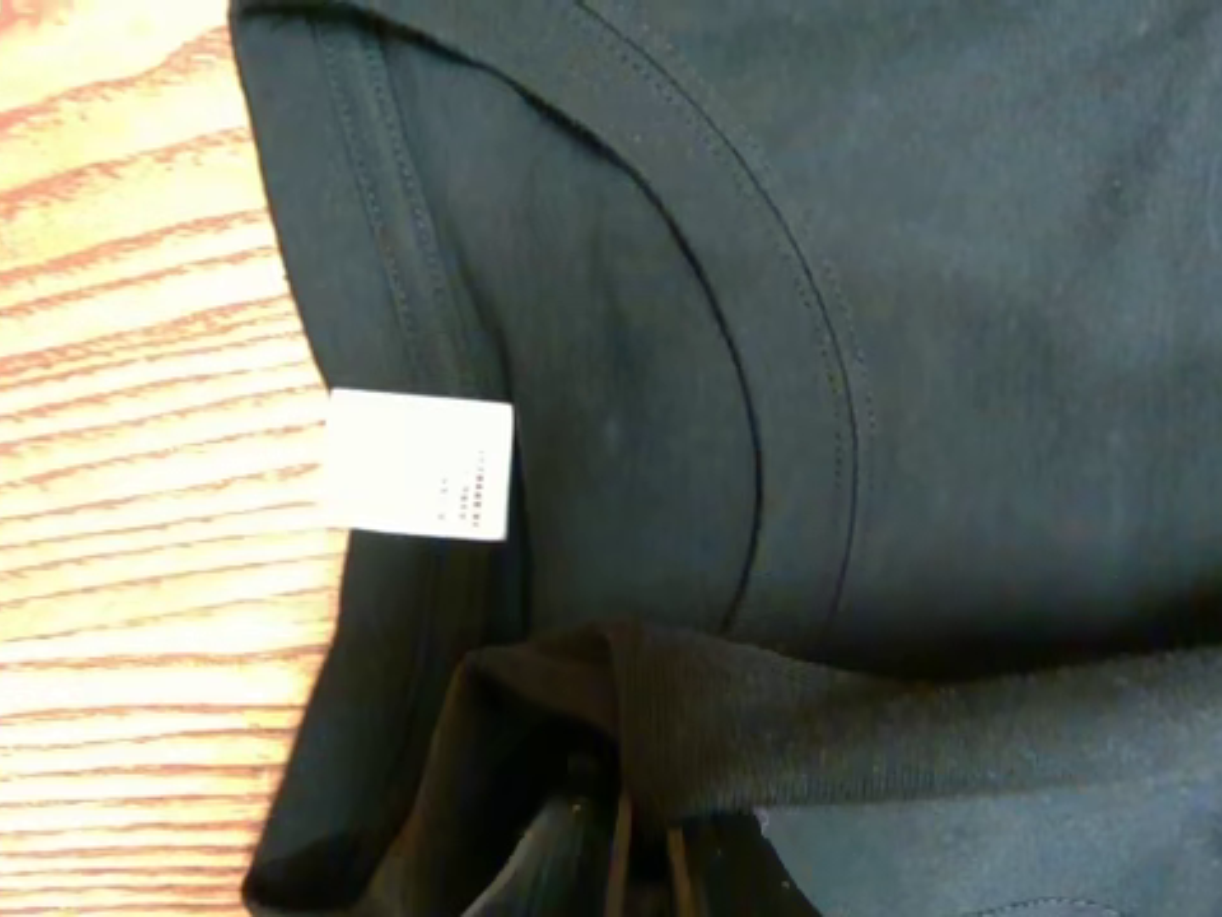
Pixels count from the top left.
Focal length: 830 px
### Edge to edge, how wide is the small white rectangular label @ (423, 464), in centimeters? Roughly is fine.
About 4 centimeters.

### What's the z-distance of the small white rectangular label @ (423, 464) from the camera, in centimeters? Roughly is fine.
About 16 centimeters.

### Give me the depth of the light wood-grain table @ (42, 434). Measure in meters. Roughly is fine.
About 0.16 meters.

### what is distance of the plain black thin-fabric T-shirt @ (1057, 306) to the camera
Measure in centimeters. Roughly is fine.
About 17 centimeters.

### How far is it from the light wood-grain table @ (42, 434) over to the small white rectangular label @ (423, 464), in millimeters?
About 73 millimeters.

